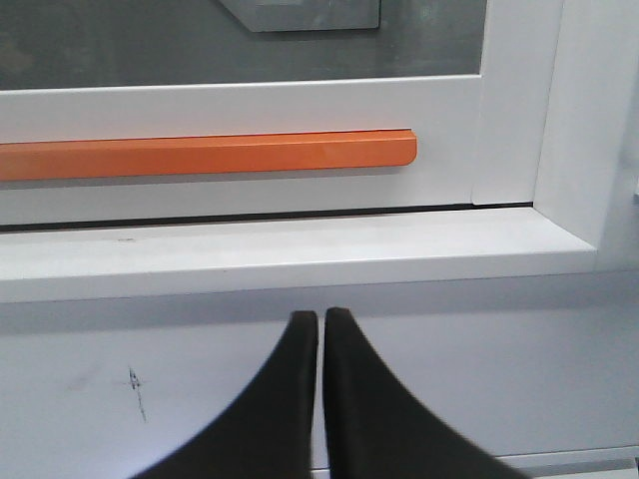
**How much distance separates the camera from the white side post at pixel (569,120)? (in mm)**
The depth is 366 millimetres.

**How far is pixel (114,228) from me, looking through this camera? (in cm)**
Around 39.3 centimetres.

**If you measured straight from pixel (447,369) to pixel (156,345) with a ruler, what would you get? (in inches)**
About 9.4 inches apart.

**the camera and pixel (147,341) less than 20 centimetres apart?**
No

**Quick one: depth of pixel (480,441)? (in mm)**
It's about 447 millimetres away.

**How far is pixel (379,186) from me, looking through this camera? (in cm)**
Looks like 40.5 centimetres.

